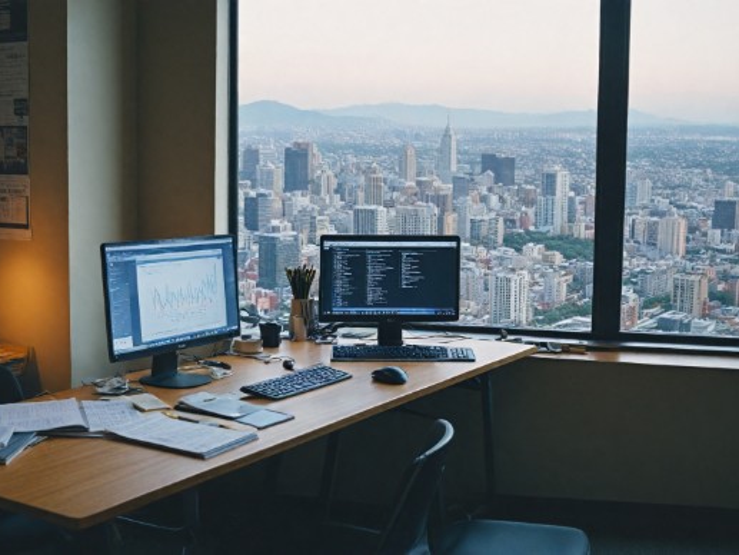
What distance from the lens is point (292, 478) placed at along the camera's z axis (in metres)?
4.68

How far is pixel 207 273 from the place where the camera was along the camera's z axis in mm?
3679

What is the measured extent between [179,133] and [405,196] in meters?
1.05

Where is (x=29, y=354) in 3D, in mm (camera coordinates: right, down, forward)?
(-1456, 328, 4430)

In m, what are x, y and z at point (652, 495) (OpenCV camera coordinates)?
(1.17, 0.90, 4.36)

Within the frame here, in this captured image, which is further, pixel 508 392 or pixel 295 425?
pixel 508 392

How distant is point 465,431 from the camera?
14.9ft

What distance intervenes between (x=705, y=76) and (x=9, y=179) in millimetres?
2964

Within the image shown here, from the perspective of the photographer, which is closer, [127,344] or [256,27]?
[127,344]

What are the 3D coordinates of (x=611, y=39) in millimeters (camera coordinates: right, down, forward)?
(1018, -1003, 4436)

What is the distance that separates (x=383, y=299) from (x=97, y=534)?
1991 millimetres

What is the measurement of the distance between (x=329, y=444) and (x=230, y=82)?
174cm

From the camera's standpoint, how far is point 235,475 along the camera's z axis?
4.69 m

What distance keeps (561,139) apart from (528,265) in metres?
0.56

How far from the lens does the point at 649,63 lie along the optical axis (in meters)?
4.44

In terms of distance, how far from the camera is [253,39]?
4.77 meters

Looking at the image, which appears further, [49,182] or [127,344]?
[49,182]

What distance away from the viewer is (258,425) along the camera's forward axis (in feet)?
9.99

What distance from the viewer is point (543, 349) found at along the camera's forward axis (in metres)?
4.45

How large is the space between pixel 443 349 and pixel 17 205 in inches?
74.9

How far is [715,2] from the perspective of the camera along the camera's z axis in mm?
4355
